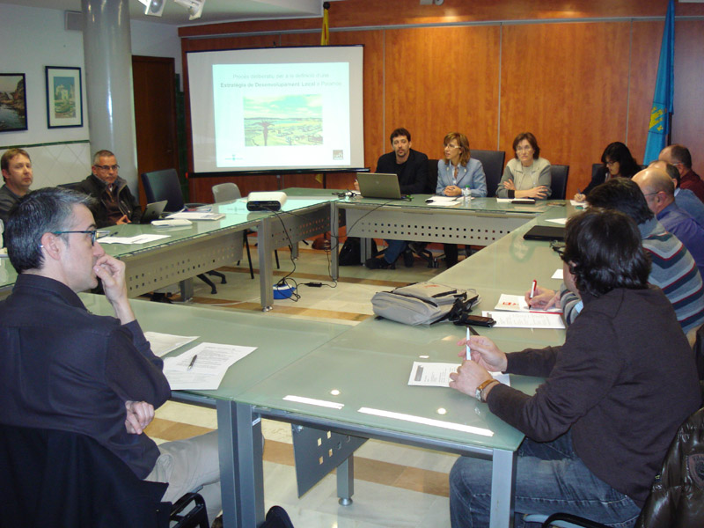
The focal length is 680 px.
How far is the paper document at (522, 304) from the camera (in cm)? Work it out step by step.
Edge pixels: (495, 306), (561, 309)
Real size ≈ 26.6 cm
Size in the image = √((561 - 495)² + (309 - 306)²) = 66 px
Depth = focal length · real size / size in the image = 680 · 26.6 / 66 = 274.1 cm
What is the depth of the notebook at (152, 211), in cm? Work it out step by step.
Edge pixels: (141, 222), (167, 201)
Real size ≈ 22.5 cm
Size in the image = √((167 - 141)² + (222 - 201)²) = 33 px
Depth = focal length · real size / size in the image = 680 · 22.5 / 33 = 463.6 cm
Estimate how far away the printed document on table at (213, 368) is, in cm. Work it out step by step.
Edge pixels: (163, 373), (255, 348)
Real size ≈ 28.9 cm
Size in the image = √((255 - 163)² + (373 - 348)²) = 95 px
Depth = focal length · real size / size in the image = 680 · 28.9 / 95 = 206.9 cm
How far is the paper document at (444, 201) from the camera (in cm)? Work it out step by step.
Edge pixels: (425, 200), (461, 203)
Real size ≈ 30.1 cm
Size in the image = √((461 - 425)² + (203 - 200)²) = 36 px
Depth = focal length · real size / size in the image = 680 · 30.1 / 36 = 568.6 cm
